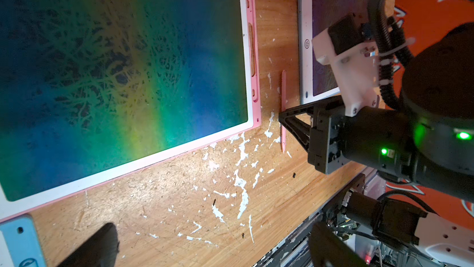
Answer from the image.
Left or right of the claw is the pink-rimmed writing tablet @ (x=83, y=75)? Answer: I'd say left.
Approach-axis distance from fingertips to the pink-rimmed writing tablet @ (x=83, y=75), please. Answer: The pink-rimmed writing tablet @ (x=83, y=75): 89 millimeters.
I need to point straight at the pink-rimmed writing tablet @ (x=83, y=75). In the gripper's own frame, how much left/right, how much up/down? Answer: The gripper should go 101 millimeters to the left and 52 millimeters up.
